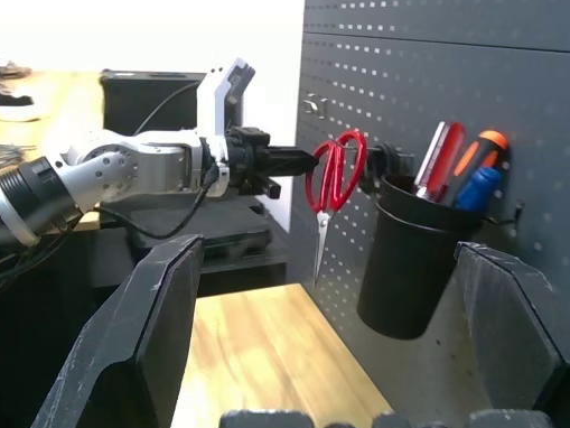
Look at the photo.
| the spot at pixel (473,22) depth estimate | 37.6 cm |
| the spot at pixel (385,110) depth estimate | 50.5 cm |
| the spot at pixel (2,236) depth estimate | 34.2 cm |
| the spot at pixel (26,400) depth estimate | 93.5 cm |
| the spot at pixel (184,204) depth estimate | 129.2 cm |
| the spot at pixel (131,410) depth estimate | 8.2 cm |
